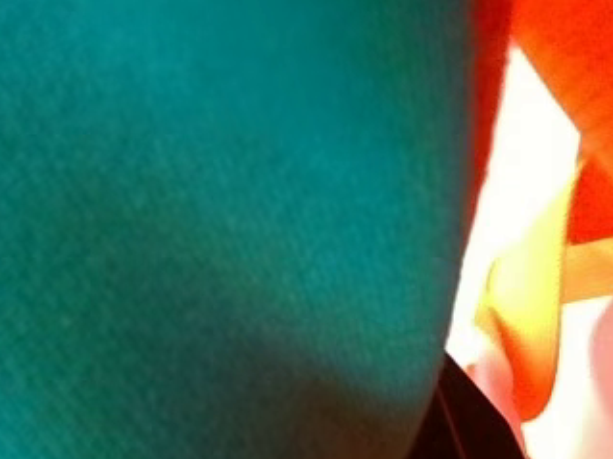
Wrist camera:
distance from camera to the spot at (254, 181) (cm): 5.5
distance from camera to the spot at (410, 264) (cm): 6.1
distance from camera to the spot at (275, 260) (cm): 5.6
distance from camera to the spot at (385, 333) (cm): 6.2
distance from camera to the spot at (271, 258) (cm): 5.6
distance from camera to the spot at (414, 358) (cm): 6.4
